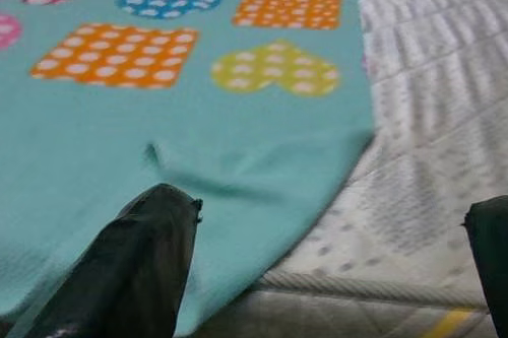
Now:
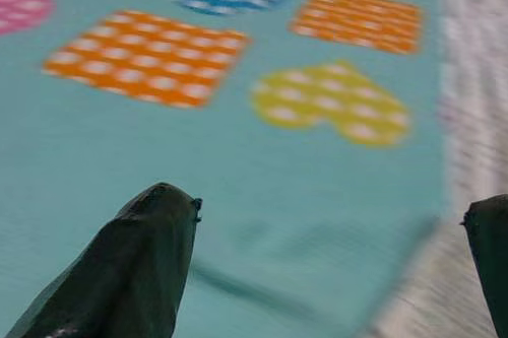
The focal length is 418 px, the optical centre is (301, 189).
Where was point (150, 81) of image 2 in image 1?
[125, 73]
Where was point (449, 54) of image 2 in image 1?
[366, 25]
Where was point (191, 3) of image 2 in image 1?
[143, 12]
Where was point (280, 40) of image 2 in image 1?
[226, 31]
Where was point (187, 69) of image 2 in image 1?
[153, 61]
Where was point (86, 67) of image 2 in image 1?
[68, 69]
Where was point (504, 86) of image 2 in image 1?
[413, 44]
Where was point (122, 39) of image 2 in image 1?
[91, 45]
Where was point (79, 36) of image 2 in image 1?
[54, 47]
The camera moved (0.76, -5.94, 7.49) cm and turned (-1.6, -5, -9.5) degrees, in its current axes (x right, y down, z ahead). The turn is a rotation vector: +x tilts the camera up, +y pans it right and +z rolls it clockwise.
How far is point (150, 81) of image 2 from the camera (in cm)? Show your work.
Same point in image 1: (125, 73)
Lens distortion: small
Without the rotation = (125, 73) rotated by (1.6, 5, 9.5) degrees = (187, 40)
Disparity in y = 40 - 81 = -41 px
Pixels from centre = 40 - 189 = -149 px
Depth = (focal length · move down - pixels from centre · move ahead) / disparity = (418 · (-5.94) - (-149) · 7.49) / (-41) = (-2482.92 - (-1116.01)) / (-41) = -1366.91 / (-41) = 33.3 cm
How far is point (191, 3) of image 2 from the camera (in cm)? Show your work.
Same point in image 1: (143, 12)
Lens distortion: small
Without the rotation = (143, 12) rotated by (1.6, 5, 9.5) degrees = (213, -18)
Disparity in x = 213 - 191 = 22 px
Pixels from centre = 213 - 301 = -88 px
Depth = (focal length · move right - pixels from centre · move ahead) / disparity = (418 · 0.76 - (-88) · 7.49) / 22 = (317.68 - (-659.12)) / 22 = 976.8 / 22 = 44.4 cm
